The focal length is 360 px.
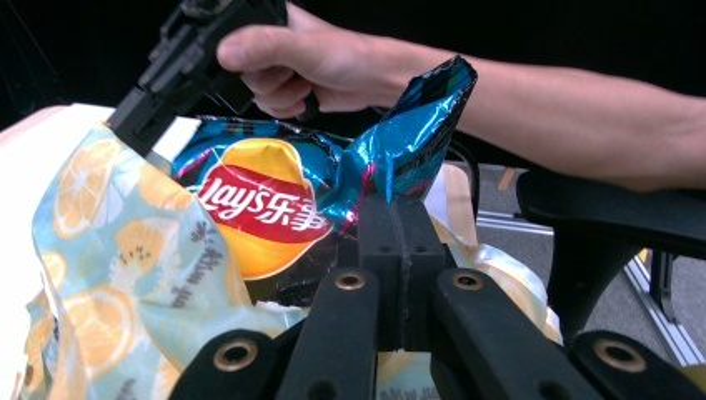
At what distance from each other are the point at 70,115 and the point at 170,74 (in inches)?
14.72

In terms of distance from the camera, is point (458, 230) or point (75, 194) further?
point (458, 230)

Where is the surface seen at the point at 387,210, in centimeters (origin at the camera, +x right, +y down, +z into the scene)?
(1.0, 0.3, 11.0)

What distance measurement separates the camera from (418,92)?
0.137 metres

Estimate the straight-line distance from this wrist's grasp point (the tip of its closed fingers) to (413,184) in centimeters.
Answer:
3.2

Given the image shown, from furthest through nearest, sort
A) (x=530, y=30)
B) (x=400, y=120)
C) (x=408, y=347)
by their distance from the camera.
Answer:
(x=530, y=30)
(x=400, y=120)
(x=408, y=347)

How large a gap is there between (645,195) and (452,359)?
422 mm

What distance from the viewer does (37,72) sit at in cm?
115.9

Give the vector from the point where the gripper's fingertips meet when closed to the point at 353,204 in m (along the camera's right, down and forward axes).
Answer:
(-0.009, -0.006, 0.026)

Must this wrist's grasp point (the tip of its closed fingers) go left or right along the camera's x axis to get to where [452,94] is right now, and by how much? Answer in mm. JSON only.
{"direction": "right", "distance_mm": 26}

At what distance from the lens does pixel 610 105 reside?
0.279m

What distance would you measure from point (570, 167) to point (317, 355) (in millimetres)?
332

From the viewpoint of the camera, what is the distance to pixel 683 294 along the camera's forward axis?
1.189 m

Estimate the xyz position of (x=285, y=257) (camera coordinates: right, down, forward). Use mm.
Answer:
(-27, 23, 146)

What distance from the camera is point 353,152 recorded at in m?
0.139

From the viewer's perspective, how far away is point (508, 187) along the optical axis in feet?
5.040

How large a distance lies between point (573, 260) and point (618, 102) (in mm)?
231

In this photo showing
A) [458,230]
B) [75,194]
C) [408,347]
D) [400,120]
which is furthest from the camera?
[458,230]

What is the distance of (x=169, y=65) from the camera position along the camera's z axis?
0.214 metres

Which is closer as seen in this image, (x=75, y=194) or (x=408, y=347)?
(x=408, y=347)

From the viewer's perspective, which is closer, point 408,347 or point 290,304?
point 408,347

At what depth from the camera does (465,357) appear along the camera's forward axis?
6.0 centimetres

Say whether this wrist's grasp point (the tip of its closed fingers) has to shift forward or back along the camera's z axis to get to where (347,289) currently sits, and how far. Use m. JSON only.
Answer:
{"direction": "back", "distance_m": 0.042}

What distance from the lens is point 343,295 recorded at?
68 mm

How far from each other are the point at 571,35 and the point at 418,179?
1.241 meters

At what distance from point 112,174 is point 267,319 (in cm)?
11.3

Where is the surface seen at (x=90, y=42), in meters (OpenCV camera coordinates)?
(-0.900, -0.541, 1.228)
